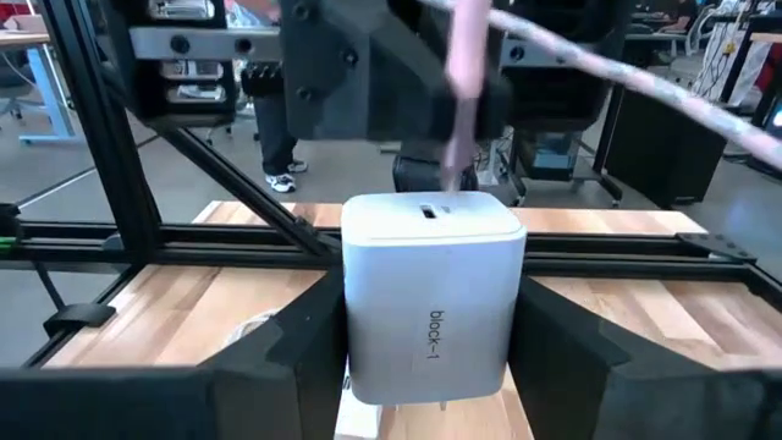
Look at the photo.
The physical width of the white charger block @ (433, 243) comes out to 3.7 centimetres.
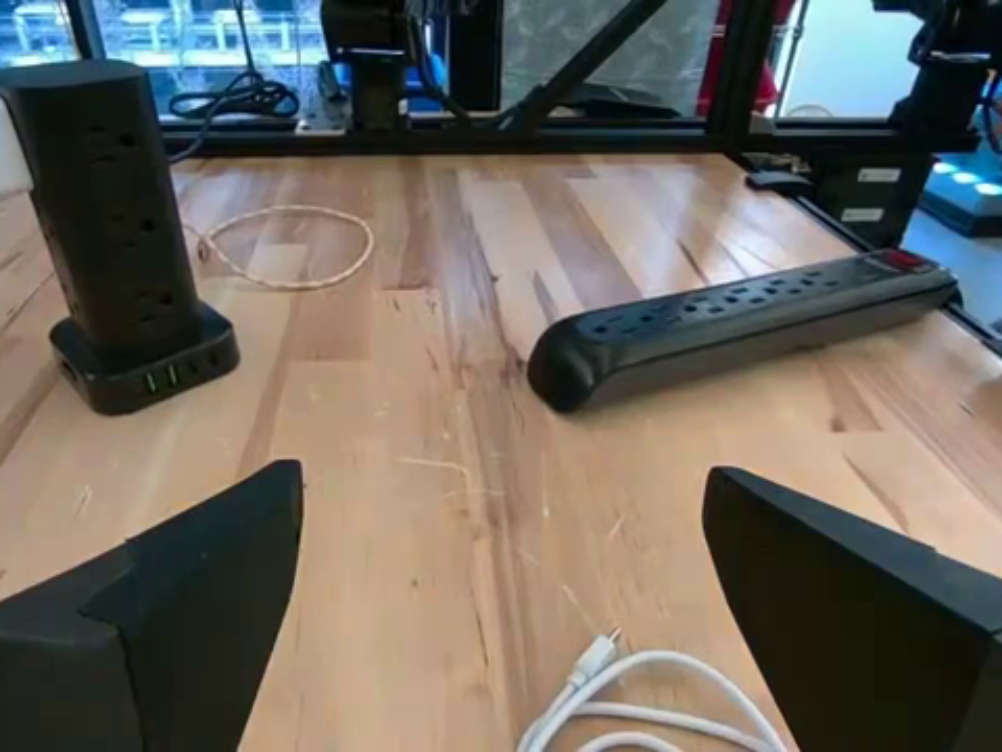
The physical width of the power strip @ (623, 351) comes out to 4.6 centimetres.
